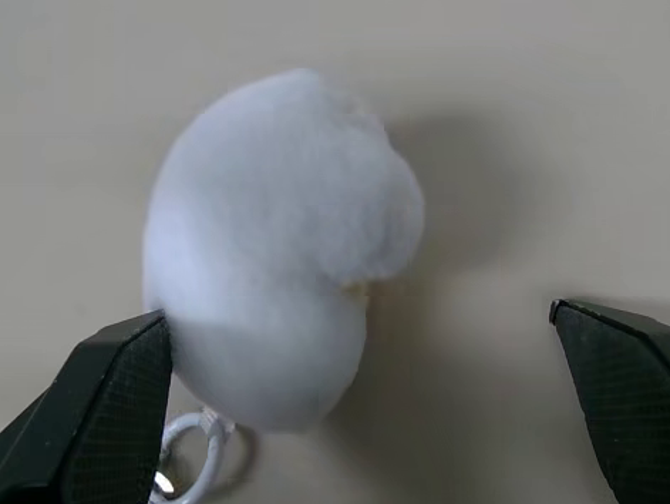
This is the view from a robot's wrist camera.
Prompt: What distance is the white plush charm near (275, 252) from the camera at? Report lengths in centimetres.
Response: It's 8.4cm away.

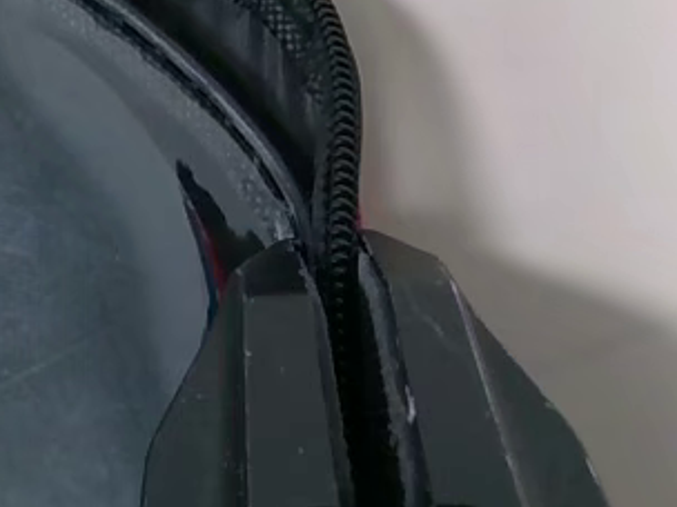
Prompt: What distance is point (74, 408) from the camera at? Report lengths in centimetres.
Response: It's 9.9cm away.

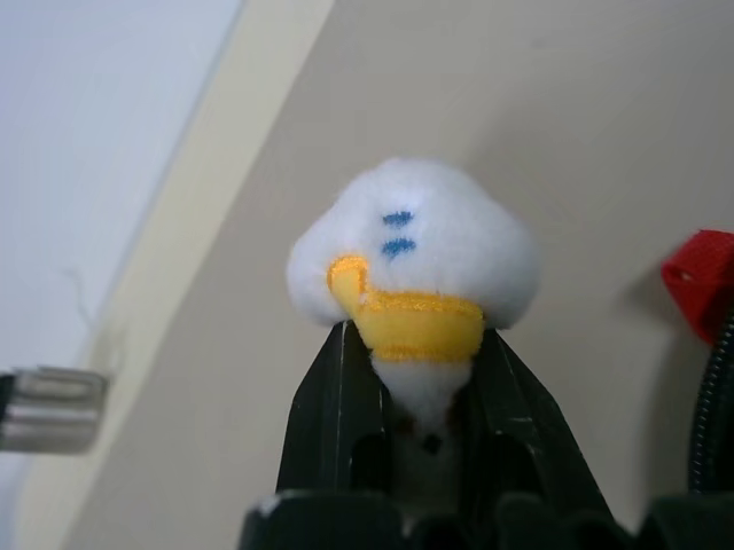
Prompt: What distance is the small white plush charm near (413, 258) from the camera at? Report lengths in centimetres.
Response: It's 6.9cm away.

